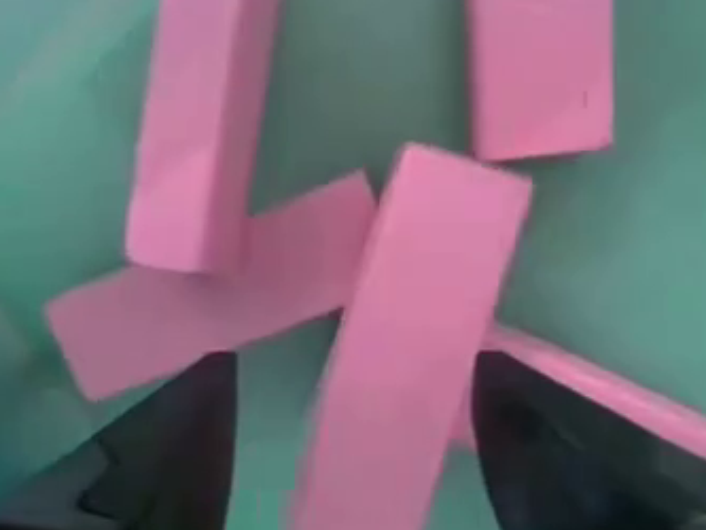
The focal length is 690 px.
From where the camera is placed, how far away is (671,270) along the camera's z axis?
0.489ft

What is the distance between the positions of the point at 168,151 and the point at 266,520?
0.319 ft

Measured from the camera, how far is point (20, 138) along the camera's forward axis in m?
0.15

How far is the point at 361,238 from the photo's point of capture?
0.439ft

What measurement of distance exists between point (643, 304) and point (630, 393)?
0.077 feet

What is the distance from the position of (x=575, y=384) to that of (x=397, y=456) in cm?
4.2

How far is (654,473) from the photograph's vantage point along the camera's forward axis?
0.07 meters

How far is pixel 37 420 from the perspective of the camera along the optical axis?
169 millimetres

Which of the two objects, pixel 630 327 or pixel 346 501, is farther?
pixel 630 327

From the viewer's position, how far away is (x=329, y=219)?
0.438 feet

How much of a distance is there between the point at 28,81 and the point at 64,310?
1.99 inches

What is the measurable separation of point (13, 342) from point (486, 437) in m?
0.12

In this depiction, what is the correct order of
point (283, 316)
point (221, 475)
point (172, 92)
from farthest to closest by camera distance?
point (283, 316)
point (172, 92)
point (221, 475)

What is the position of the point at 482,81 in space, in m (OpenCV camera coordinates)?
(0.022, -0.031, 0.120)

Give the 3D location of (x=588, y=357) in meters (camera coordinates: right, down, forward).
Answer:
(0.051, 0.020, 0.154)

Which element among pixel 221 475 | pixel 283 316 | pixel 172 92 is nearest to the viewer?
pixel 221 475

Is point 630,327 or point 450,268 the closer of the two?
point 450,268

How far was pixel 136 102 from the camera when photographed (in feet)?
0.47

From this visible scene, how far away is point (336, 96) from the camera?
142 mm

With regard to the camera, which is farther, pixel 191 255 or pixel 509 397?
pixel 191 255

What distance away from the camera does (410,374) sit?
108 mm

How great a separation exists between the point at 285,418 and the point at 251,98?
0.07 m

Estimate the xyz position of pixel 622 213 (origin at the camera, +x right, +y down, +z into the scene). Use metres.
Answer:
(0.055, -0.011, 0.147)
